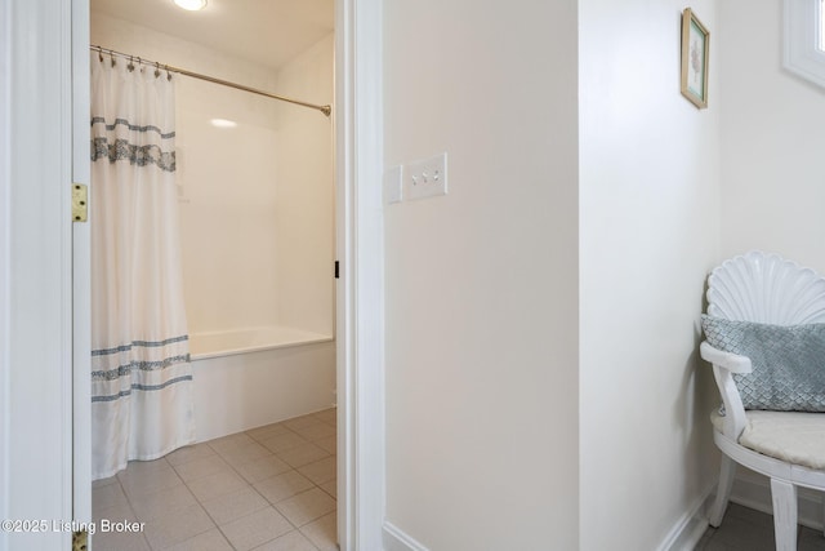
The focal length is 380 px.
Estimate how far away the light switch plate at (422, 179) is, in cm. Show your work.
Edge pixels: (446, 153), (406, 200)
True span ~ 18.9 cm
Span in the image = sqrt((446 - 406)**2 + (200 - 153)**2) = 62 px
Distance from the camera = focal length * true span / span in the image = 380 * 18.9 / 62 = 115.8 cm
